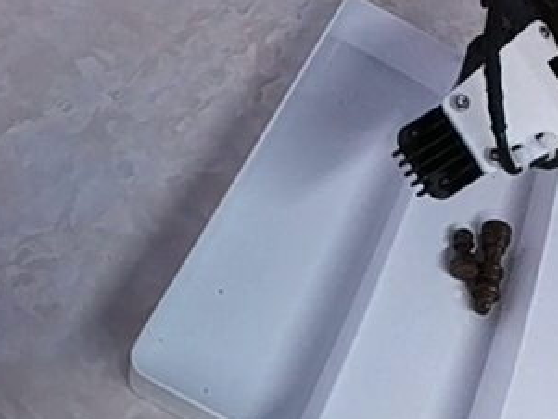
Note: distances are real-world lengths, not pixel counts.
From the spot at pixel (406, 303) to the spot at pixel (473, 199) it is 8.6 cm.
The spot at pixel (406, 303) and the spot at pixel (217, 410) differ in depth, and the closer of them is the spot at pixel (217, 410).
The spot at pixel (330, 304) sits 31.8 cm from the camera.
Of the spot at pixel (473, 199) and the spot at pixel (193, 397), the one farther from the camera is the spot at pixel (473, 199).
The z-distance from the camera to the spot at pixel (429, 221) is 35.9 cm.
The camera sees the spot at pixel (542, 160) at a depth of 26.4 cm.
